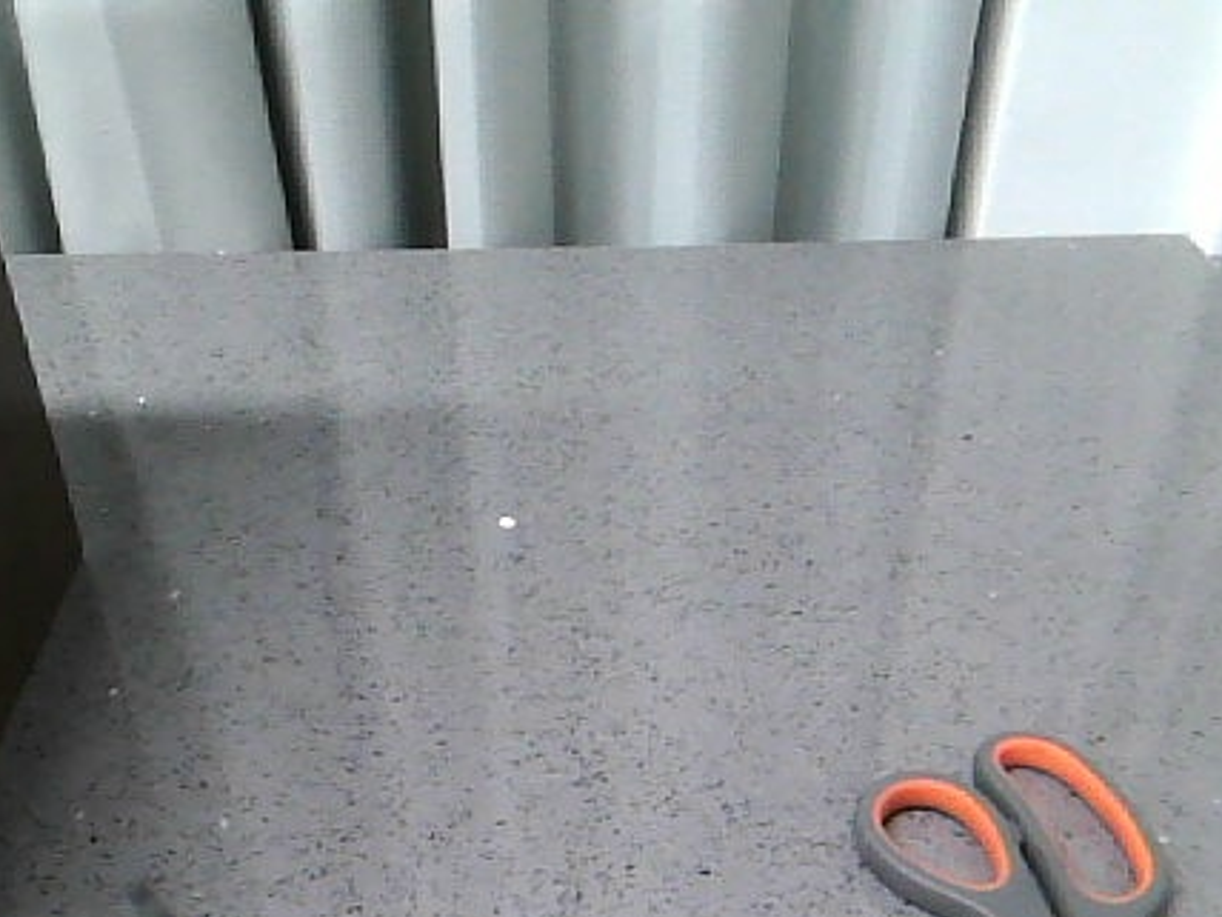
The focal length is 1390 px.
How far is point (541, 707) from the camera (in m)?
0.437
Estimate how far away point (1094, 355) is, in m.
0.621
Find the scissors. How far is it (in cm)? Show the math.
Pixel: (1032, 901)
Edges: (860, 804), (1172, 887)
Apparent span = sqrt((1172 - 860)^2 + (887 - 804)^2) = 323 px
Actual span ≈ 8.3 cm
Distance = focal length * actual span / apparent span = 1390 * 8.3 / 323 = 35.7 cm
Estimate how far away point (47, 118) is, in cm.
65.9
